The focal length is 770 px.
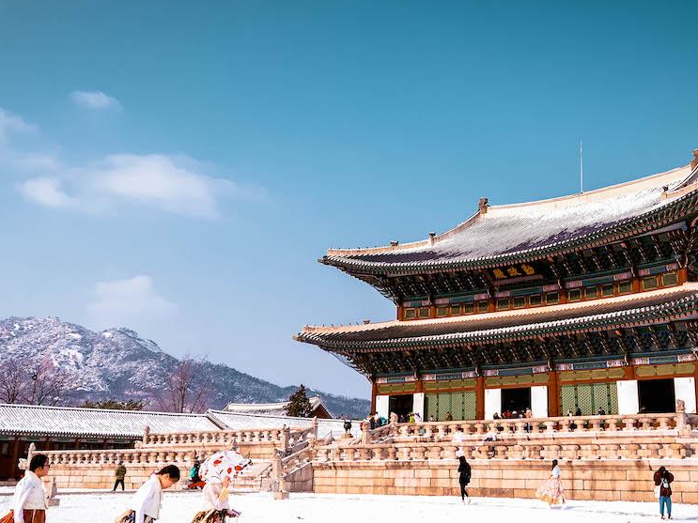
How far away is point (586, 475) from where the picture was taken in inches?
914

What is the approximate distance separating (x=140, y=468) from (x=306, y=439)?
815 cm

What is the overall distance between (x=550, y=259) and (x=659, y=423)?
1325cm

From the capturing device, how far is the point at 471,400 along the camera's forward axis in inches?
1472

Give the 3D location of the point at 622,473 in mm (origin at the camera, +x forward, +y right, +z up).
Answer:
(22693, 8174, -6352)

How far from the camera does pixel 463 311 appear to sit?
4086cm

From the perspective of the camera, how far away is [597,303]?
115ft

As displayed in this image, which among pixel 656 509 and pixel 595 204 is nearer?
pixel 656 509

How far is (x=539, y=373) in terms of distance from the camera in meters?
35.5

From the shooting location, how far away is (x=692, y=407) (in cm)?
3068

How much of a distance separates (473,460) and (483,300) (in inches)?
611

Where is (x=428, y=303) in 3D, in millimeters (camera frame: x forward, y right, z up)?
(42047, 4376, -2333)

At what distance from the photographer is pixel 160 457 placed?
118 ft

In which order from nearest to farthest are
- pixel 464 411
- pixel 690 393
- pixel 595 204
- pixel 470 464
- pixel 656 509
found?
pixel 656 509 → pixel 470 464 → pixel 690 393 → pixel 464 411 → pixel 595 204

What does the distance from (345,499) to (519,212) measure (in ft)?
93.7

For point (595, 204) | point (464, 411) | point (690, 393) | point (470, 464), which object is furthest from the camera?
point (595, 204)

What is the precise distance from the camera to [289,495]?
26.5 metres

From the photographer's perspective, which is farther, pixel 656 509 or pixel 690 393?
pixel 690 393

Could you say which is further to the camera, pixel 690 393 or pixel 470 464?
pixel 690 393

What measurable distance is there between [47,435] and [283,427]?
61.3 feet

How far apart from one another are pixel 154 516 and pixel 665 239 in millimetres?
30567

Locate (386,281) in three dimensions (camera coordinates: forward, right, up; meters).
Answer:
(42.81, 2.10, -1.12)

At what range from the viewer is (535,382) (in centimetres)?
3551
